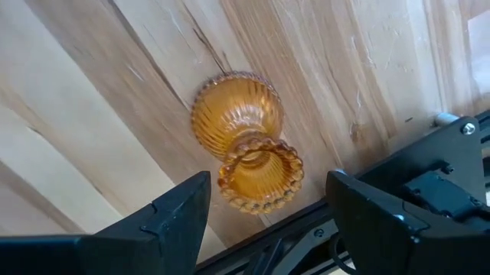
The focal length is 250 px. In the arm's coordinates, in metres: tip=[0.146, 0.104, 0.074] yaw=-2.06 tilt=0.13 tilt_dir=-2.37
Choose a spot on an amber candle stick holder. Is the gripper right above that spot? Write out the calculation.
Amber candle stick holder: at (237, 117)
Where the gripper would land: (267, 163)
Error right in the image ≈ -0.012 m
Error up in the image ≈ 0.013 m
Image right, in the arm's axes = (cos(yaw), sin(yaw)) = (cos(-2.06), sin(-2.06)) = (-0.470, -0.883)
Image up, in the arm's axes = (-sin(yaw), cos(yaw)) = (0.883, -0.470)
Move = error right · image right + error up · image up = -0.012 · (-0.470, -0.883) + 0.013 · (0.883, -0.470) = (0.017, 0.004) m
Target = tip + move = (0.146, 0.104) + (0.017, 0.004) = (0.163, 0.108) m
Distance to move = √(0.017² + 0.004²) = 0.017 m
Lined up (within 0.02 m)? 0.017 < 0.02, so yes
